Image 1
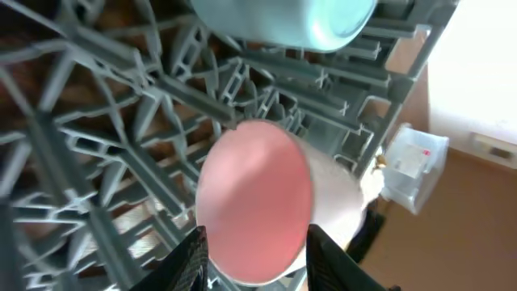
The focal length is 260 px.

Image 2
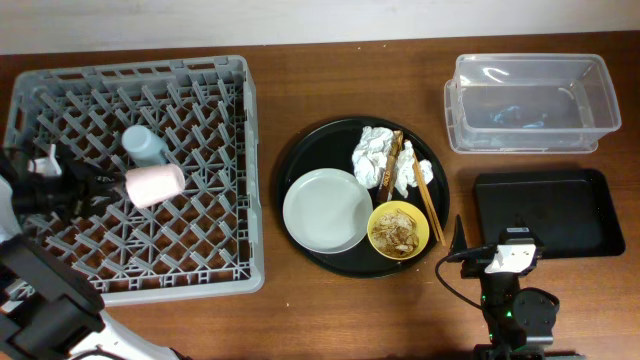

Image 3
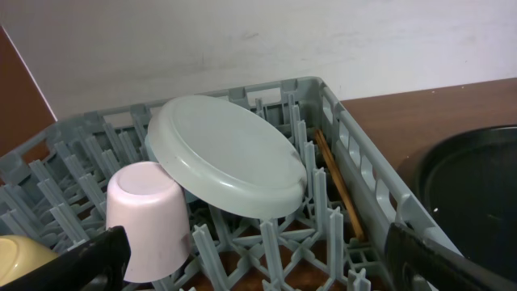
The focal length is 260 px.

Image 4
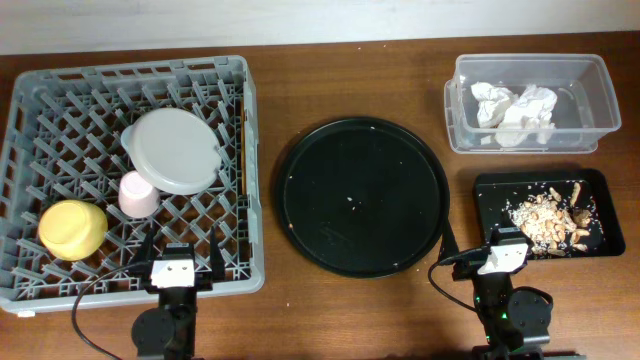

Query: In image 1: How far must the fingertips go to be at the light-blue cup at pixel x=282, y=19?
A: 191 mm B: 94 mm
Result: B
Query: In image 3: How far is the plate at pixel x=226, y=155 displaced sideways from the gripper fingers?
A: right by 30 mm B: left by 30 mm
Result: B
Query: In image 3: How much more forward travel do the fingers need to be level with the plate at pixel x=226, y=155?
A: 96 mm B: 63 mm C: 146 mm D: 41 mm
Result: C
